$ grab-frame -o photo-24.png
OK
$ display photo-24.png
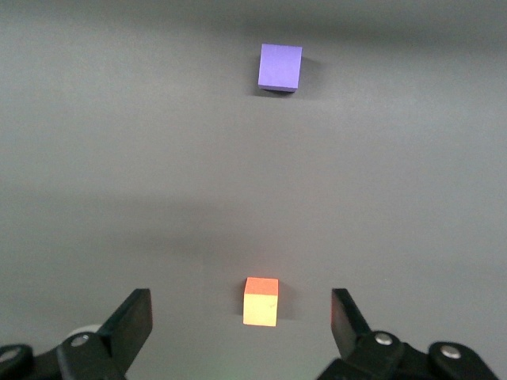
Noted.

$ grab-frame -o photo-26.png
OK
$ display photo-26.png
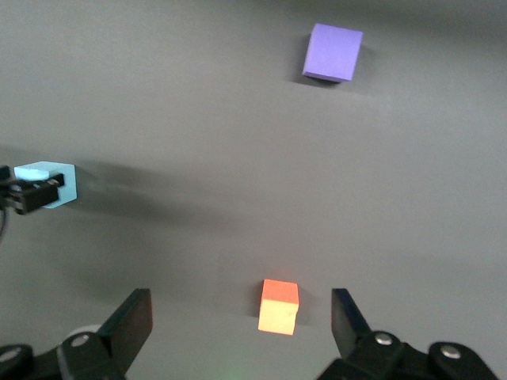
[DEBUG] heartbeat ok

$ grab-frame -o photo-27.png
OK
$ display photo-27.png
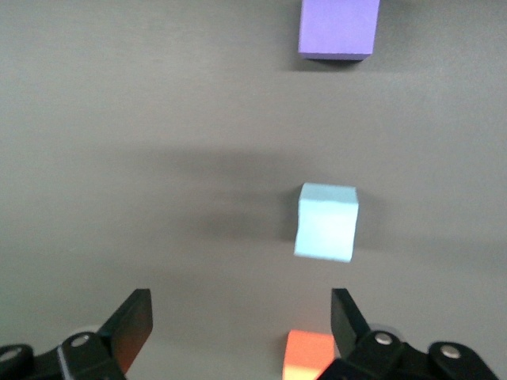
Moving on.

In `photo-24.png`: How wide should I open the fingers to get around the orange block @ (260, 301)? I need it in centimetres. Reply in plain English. The orange block @ (260, 301) is approximately 6.1 centimeters in width.
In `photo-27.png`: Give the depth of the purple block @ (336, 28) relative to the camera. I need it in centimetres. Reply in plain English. Looking through the camera, the purple block @ (336, 28) is about 25.6 centimeters away.
